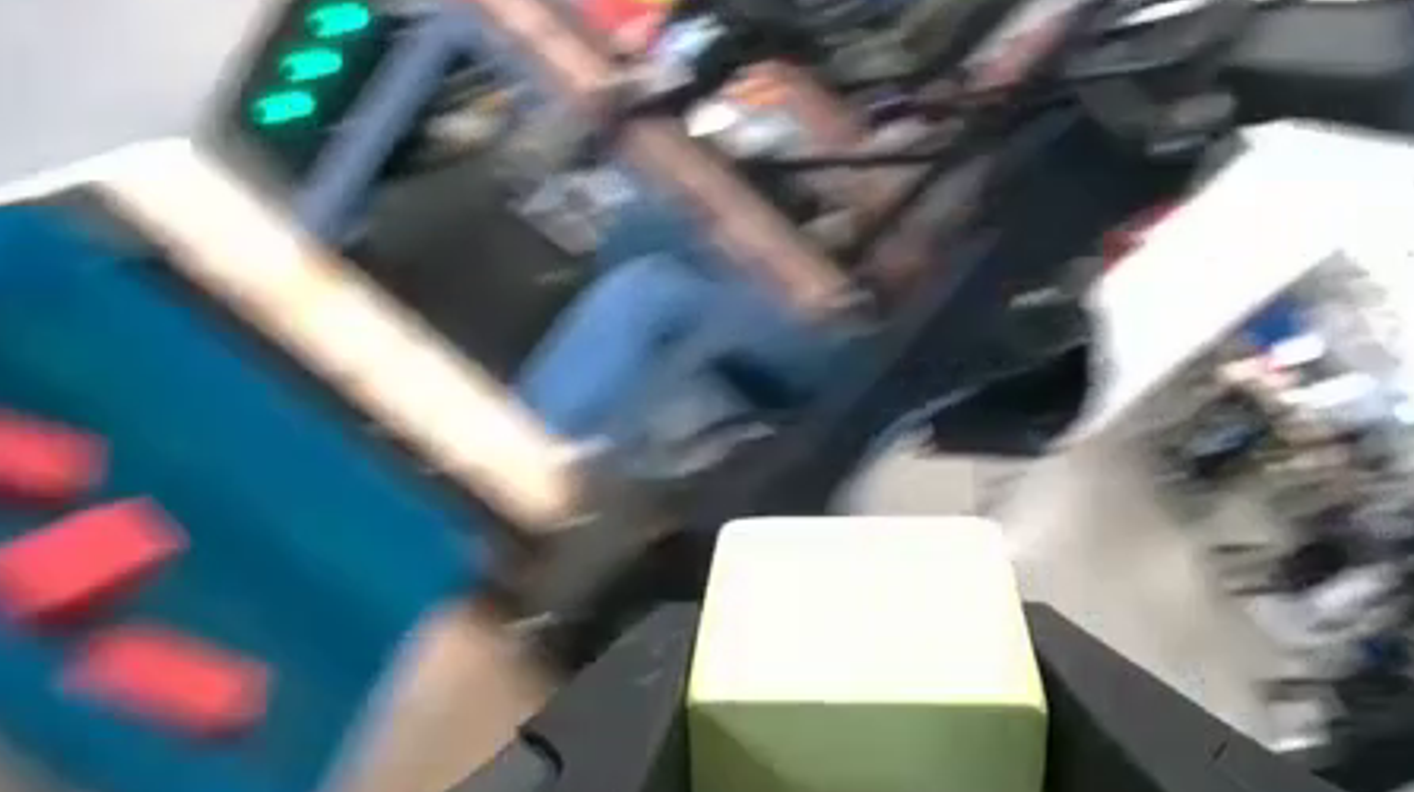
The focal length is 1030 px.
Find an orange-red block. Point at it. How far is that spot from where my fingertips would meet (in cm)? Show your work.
Where the fingertips would meet: pixel (850, 661), depth ~ 11.0 cm
Orange-red block: pixel (147, 673), depth ~ 40.2 cm
Ahead = object depth - fingertip depth = 40.2 - 11.0 = 29.2 cm
Right of the fingertips ~ -25.0 cm
Down from the fingertips ~ 5.7 cm
Straight-line distance = sqrt(ahead**2 + right**2 + down**2) = sqrt(29.2**2 + (-25.0)**2 + 5.7**2) = 38.9 cm
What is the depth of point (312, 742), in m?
0.44
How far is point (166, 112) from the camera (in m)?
2.16
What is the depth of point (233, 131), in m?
2.23
